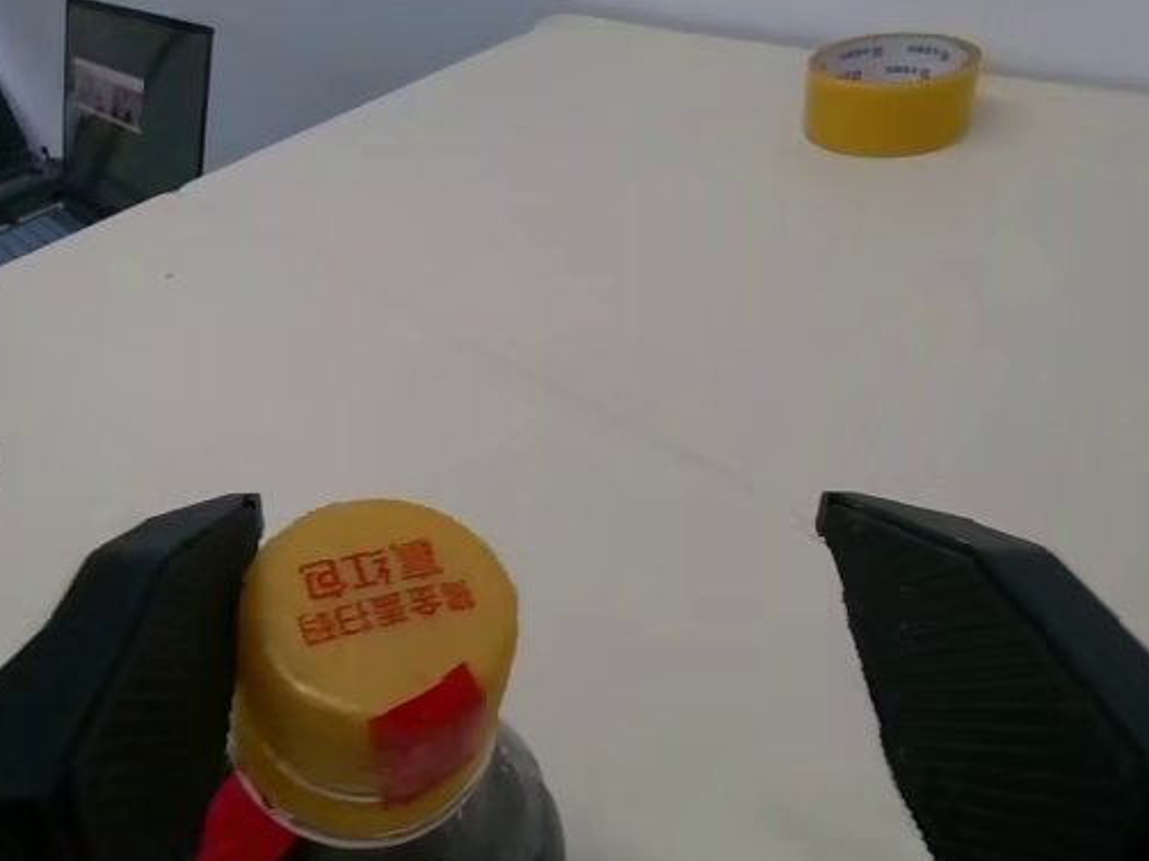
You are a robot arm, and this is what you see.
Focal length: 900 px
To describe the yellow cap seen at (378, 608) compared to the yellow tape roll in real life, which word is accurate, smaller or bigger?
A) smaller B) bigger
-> A
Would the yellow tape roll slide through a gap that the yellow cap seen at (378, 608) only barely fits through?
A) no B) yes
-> A
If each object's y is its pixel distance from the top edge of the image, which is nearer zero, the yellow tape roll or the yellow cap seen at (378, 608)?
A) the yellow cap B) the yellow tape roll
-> B
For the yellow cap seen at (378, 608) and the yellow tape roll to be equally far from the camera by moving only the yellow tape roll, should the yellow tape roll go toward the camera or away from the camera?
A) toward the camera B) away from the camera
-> A
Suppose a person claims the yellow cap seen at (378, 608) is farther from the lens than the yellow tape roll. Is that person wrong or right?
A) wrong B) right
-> A
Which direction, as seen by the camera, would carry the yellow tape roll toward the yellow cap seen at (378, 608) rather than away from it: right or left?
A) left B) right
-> A
